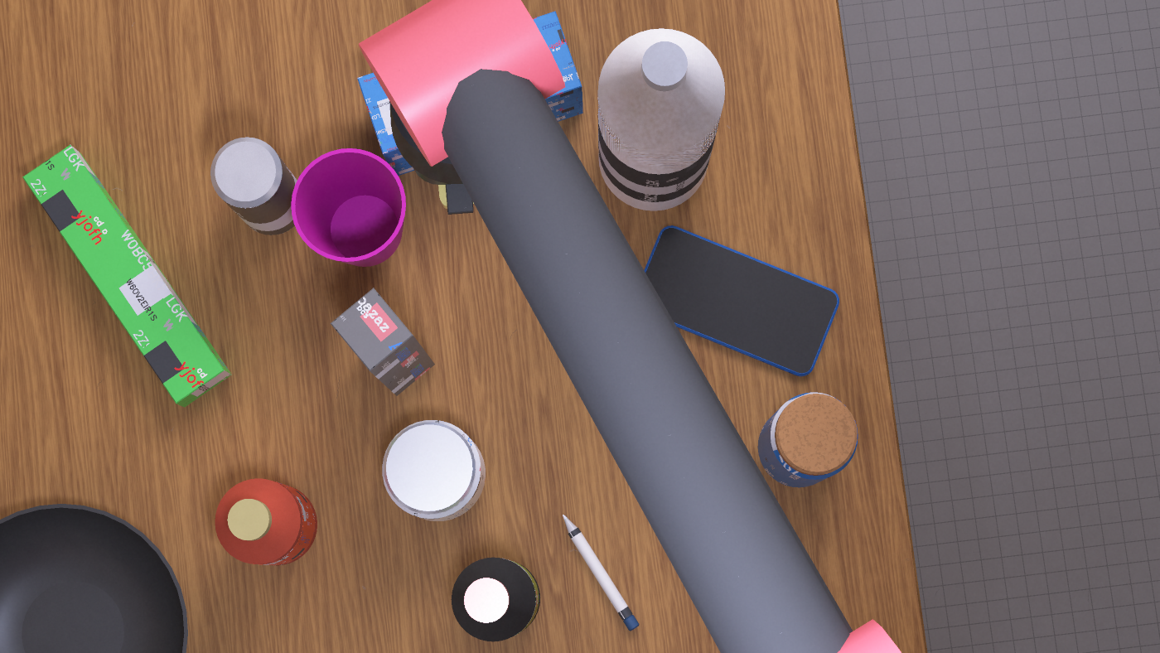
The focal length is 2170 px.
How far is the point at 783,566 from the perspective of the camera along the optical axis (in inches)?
36.43

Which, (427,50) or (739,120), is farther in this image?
(739,120)

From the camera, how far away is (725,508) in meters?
0.935

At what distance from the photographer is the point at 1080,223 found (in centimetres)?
240.1

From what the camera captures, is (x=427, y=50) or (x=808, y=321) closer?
(x=427, y=50)

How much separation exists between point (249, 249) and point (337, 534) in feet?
0.779

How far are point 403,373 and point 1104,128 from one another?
108.8 cm

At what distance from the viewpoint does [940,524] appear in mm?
2363

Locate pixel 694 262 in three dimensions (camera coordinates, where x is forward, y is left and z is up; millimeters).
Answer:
(1714, -91, 51)

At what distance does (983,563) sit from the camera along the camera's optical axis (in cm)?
235.8

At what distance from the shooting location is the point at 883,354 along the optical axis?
5.616 feet

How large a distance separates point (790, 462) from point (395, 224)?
387mm

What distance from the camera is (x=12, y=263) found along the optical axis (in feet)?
5.667

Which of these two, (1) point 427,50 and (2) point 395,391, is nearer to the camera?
(1) point 427,50

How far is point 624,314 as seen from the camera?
975mm

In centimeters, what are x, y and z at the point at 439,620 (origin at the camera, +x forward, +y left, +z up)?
(169.1, 10.9, -22.9)

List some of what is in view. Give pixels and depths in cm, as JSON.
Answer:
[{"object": "cup", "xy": [350, 207], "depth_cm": 172.6}]

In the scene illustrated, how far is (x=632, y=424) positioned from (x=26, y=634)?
882mm
